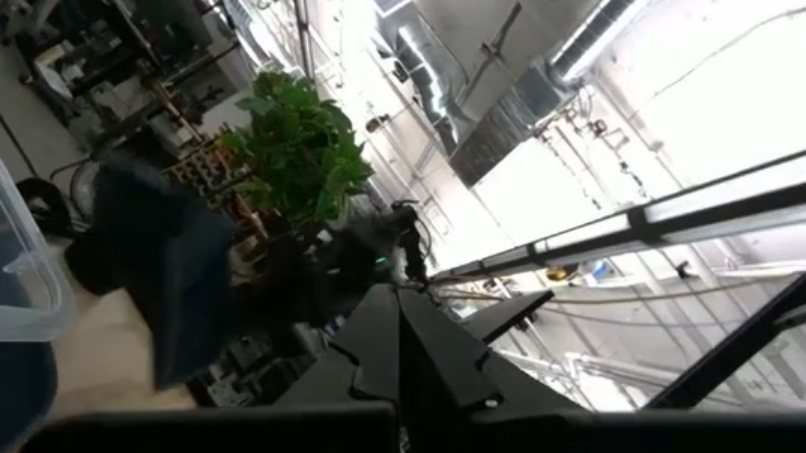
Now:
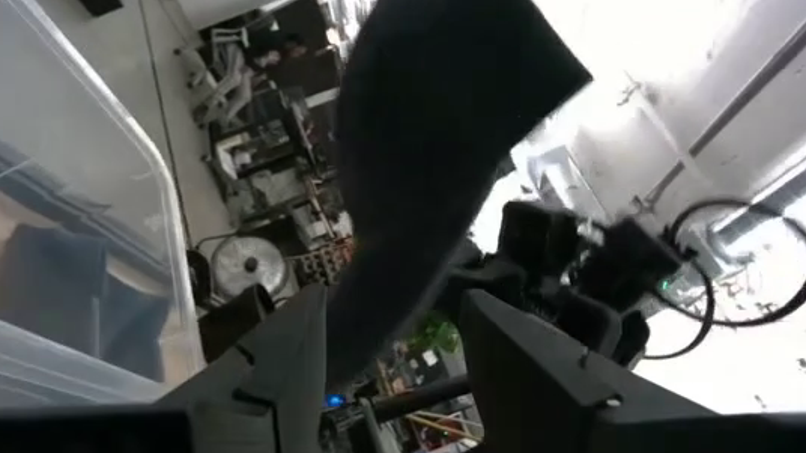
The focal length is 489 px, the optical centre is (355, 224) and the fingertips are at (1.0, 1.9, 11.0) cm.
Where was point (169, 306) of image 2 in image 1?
[12, 239]
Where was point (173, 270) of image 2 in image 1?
out of view
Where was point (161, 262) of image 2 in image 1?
out of view
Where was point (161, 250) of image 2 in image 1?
out of view
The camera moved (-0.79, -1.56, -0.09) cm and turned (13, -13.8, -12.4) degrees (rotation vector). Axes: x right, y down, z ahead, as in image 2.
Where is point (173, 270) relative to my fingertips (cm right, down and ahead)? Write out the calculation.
Match in image 1: out of view, so can't triangulate
Estimated depth ~ 31.4 cm
Right of the camera = (x - centre x) * depth / focal length = (173 - 355) * 31.4 / 489 = -11.7 cm
Down from the camera = (y - centre y) * depth / focal length = (270 - 224) * 31.4 / 489 = 3.0 cm
Offset = (right, down, depth) - fingertips = (-11.7, 3.0, 31.4) - (1.0, 1.9, 11.0) = (-12.7, 1.1, 20.4) cm
Is that point where the fingertips would close? no
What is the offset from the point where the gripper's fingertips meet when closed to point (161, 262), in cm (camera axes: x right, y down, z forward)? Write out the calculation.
Match in image 1: out of view, so can't triangulate
Estimated depth ~ 32.4 cm
Right of the camera = (x - centre x) * depth / focal length = (161 - 355) * 32.4 / 489 = -12.9 cm
Down from the camera = (y - centre y) * depth / focal length = (262 - 224) * 32.4 / 489 = 2.5 cm
Offset = (right, down, depth) - fingertips = (-12.9, 2.5, 32.4) - (1.0, 1.9, 11.0) = (-13.9, 0.6, 21.4) cm
Is that point where the fingertips would close? no
